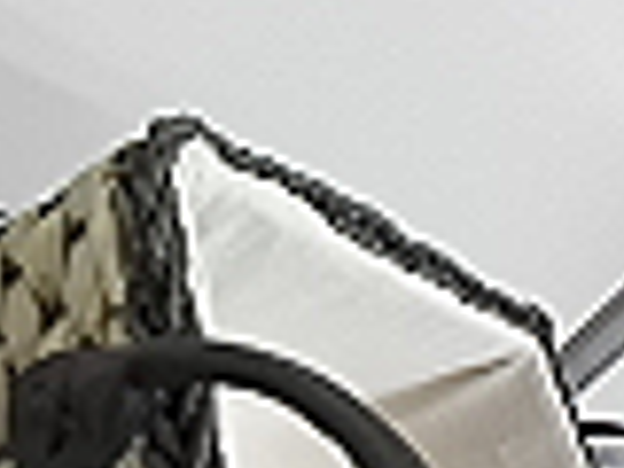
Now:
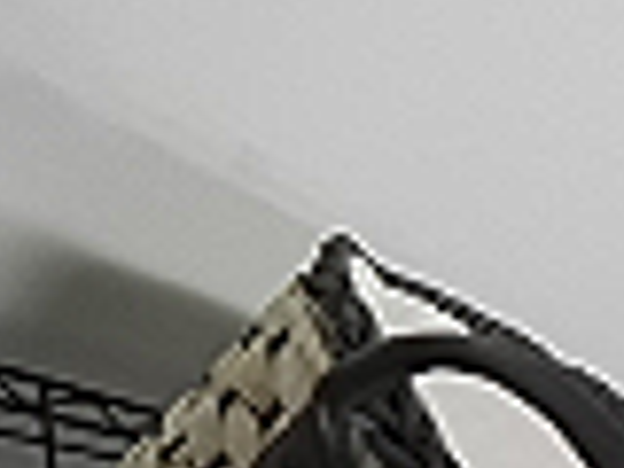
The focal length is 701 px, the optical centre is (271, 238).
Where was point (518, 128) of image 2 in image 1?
out of view
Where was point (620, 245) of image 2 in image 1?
[271, 46]
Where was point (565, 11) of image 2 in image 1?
out of view
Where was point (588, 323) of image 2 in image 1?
[263, 117]
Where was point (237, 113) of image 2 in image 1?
out of view
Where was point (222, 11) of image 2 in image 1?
out of view
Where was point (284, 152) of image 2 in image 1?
out of view
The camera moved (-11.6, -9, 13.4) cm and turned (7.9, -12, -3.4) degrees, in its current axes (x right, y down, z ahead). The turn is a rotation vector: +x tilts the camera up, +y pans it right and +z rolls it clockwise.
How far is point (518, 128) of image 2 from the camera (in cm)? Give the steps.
Same point in image 1: out of view, so can't triangulate
Depth by eye ≈ 43.1 cm
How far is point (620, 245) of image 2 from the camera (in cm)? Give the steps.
Same point in image 1: (271, 46)
Lens distortion: small
With the camera's turn undone = (271, 46) rotated by (-7.9, 12, 3.4) degrees = (427, 148)
Shift in x = 427 - 620 = -193 px
Pixels from centre = 427 - 271 = 156 px
Depth = (focal length · move right - pixels from centre · move ahead) / shift = (701 · (-11.6) - 156 · 13.4) / (-193) = (-8131.6 - 2090.4) / (-193) = -10222 / (-193) = 53.0 cm
